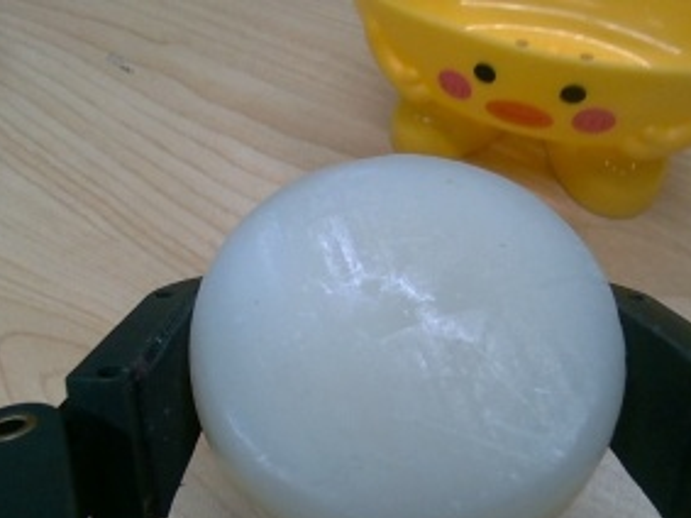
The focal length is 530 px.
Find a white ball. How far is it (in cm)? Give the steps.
Location: (408, 353)
Edge pixels: (255, 210), (557, 513)
Size in pixels = sqrt((557 - 255)^2 + (513 - 210)^2) = 428 px
Actual size ≈ 6.0 cm
Distance = focal length * actual size / size in pixels = 530 * 6.0 / 428 = 7.4 cm
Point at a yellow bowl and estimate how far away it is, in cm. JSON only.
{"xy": [614, 79], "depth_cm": 11.8}
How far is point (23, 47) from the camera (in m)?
0.234
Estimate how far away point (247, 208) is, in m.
0.175
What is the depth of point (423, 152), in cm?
17.7
